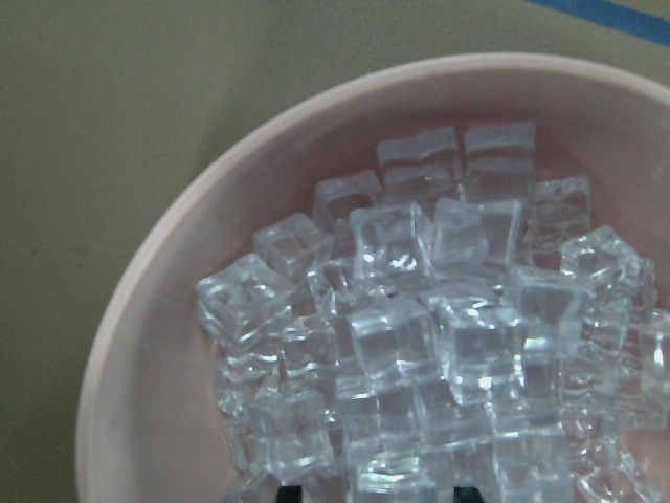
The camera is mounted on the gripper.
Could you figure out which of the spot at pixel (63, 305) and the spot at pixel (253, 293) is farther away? The spot at pixel (63, 305).
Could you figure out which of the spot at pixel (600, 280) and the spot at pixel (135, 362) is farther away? The spot at pixel (600, 280).
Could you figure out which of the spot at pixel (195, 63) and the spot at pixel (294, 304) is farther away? The spot at pixel (195, 63).
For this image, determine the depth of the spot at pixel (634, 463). 17.7 cm.
